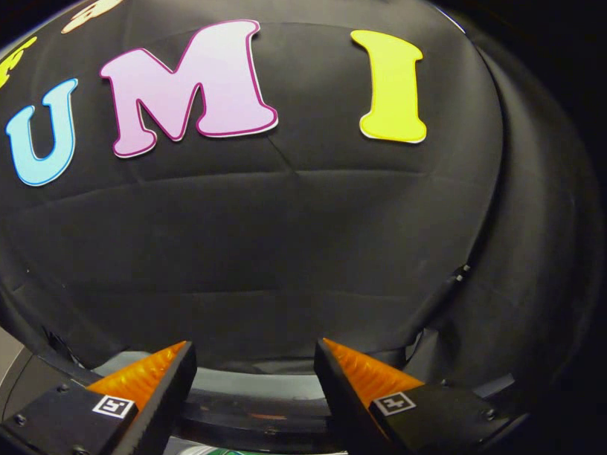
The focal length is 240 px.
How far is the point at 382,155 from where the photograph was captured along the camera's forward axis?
0.495 metres

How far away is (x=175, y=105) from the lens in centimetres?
37.7

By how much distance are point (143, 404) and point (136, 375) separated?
2.9 centimetres

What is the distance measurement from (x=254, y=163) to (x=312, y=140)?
132 millimetres

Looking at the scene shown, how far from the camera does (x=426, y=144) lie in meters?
0.488

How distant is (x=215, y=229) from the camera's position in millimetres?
529

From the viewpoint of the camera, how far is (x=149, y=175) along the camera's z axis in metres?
0.442

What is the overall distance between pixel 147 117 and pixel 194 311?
0.617m

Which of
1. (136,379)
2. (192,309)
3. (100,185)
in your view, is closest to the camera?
(136,379)

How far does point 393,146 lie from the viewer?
48.6 centimetres

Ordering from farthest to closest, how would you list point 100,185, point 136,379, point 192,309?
1. point 192,309
2. point 100,185
3. point 136,379

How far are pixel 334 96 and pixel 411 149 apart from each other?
0.721 ft

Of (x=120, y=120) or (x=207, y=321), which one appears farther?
(x=207, y=321)

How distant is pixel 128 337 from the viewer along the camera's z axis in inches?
26.46

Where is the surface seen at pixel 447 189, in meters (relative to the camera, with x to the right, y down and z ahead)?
(0.382, -0.120, 0.535)

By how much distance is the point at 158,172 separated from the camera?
1.455 ft

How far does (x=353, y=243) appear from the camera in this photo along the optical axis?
586 mm

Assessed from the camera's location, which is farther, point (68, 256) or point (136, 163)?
point (68, 256)

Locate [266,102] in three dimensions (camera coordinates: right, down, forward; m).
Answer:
(-0.059, -0.287, 0.410)

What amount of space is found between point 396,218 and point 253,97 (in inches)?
17.58

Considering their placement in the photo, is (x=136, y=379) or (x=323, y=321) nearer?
(x=136, y=379)

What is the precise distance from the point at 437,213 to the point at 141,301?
0.913 metres

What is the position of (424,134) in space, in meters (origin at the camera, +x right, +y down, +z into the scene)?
(0.298, -0.253, 0.474)
